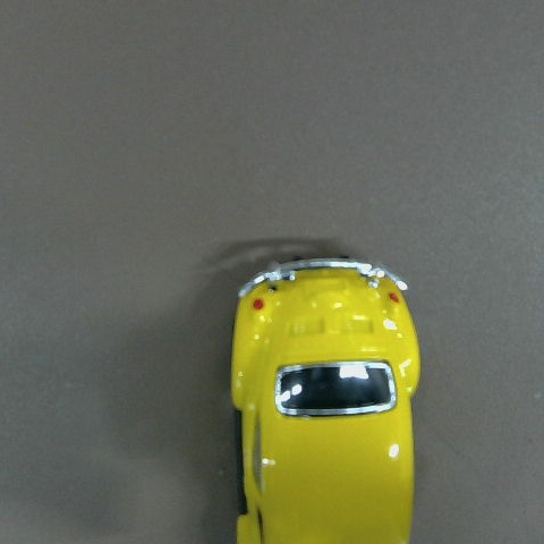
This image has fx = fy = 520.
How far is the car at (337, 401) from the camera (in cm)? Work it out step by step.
True size ~ 4.2 cm
Edges: (232, 401), (410, 401)
Size in the image = 410 - 232 = 178 px
Depth = focal length * true size / size in the image = 520 * 4.2 / 178 = 12.3 cm
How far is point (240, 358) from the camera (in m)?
0.124
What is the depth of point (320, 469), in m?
0.114
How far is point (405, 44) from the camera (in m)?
0.126
